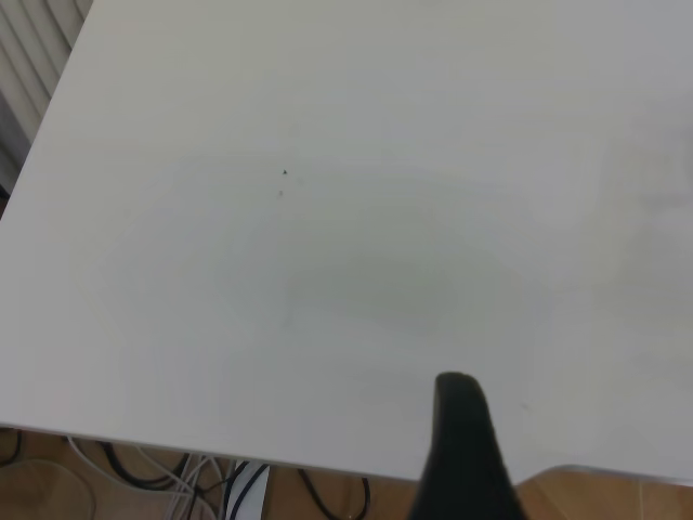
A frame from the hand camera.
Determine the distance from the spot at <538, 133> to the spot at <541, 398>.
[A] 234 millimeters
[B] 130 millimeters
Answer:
[A] 234 millimeters
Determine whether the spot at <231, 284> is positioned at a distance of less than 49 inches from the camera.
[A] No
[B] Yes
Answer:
[B] Yes
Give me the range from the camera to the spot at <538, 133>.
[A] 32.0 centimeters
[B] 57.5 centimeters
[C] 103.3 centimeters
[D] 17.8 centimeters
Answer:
[B] 57.5 centimeters
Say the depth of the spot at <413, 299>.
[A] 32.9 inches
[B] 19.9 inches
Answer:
[B] 19.9 inches
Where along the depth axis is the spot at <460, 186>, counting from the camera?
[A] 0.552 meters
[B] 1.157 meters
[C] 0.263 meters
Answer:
[A] 0.552 meters
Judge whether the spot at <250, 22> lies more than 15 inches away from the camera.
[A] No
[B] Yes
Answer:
[B] Yes
